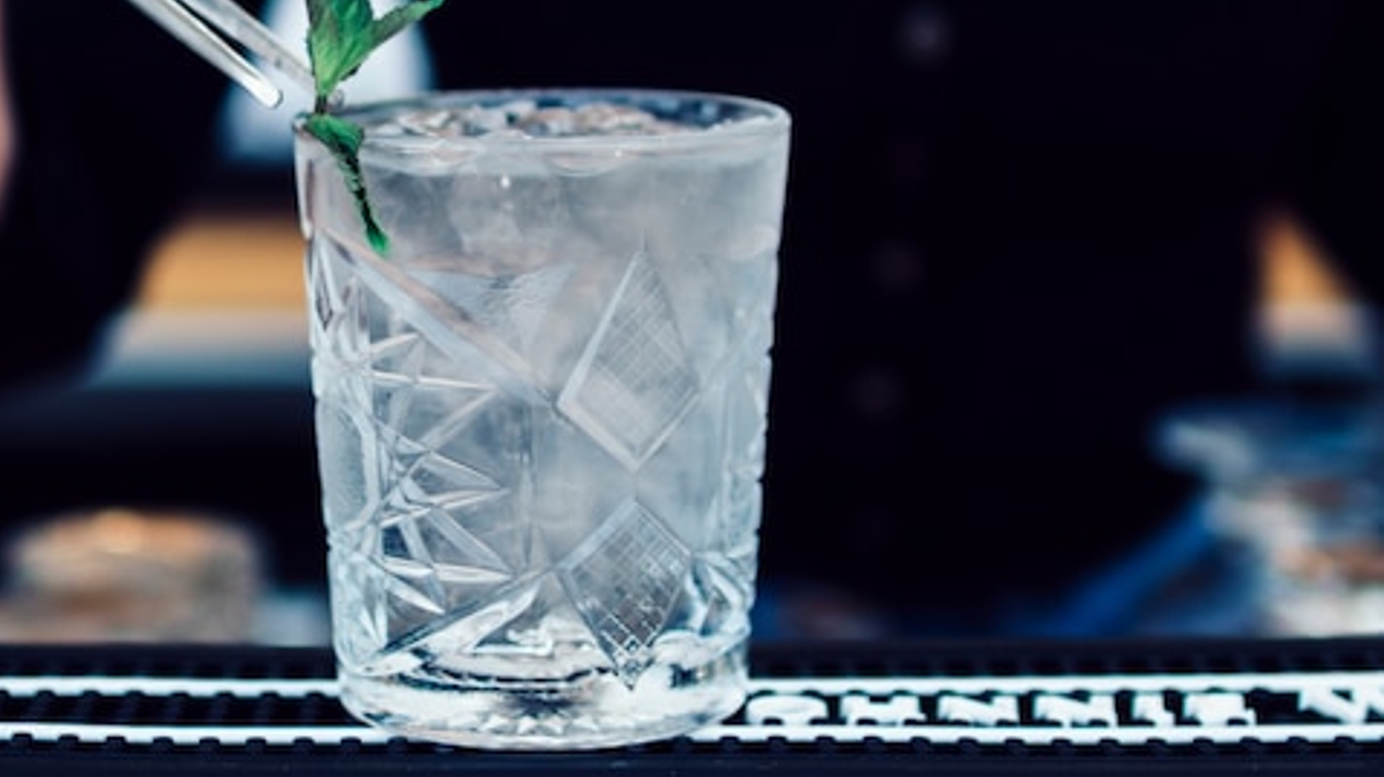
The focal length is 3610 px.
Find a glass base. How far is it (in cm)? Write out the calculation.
Pixel: (553, 703)
Endpoints: (348, 709), (746, 694)
Size in the image = sqrt((746 - 348)^2 + (709 - 694)^2) = 398 px
True size: about 6.9 cm
Distance = focal length * true size / size in the image = 3610 * 6.9 / 398 = 62.6 cm
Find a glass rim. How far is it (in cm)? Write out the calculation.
Pixel: (634, 96)
Endpoints: (293, 125), (790, 114)
Size in the image = sqrt((790 - 293)^2 + (125 - 114)^2) = 497 px
True size: about 8.7 cm
Distance = focal length * true size / size in the image = 3610 * 8.7 / 497 = 63.2 cm
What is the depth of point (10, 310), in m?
0.971
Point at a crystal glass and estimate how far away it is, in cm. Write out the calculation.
Pixel: (544, 408)
Endpoints: (527, 743), (561, 90)
Size in the image = sqrt((561 - 527)^2 + (743 - 90)^2) = 654 px
True size: about 11.2 cm
Distance = focal length * true size / size in the image = 3610 * 11.2 / 654 = 61.8 cm
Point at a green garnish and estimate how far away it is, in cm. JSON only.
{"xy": [342, 59], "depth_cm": 61.9}
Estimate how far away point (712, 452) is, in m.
0.625
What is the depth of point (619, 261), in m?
0.610
